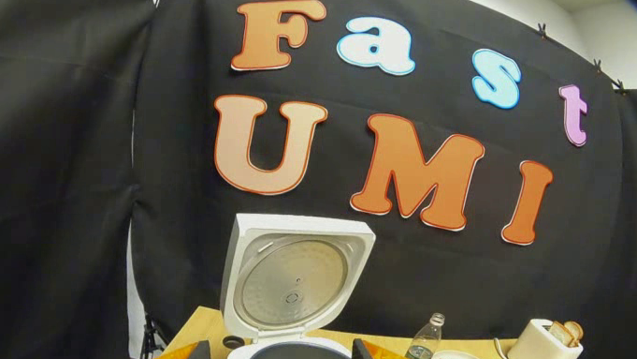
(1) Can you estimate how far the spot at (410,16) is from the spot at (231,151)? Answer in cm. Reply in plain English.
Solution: They're about 75.5 centimetres apart.
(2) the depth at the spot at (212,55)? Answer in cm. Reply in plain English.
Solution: 82.0 centimetres or so.
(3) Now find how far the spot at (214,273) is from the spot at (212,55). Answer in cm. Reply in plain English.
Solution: I'd say 78.8 centimetres.
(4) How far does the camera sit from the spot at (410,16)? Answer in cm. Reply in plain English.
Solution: About 80.5 centimetres from the camera.
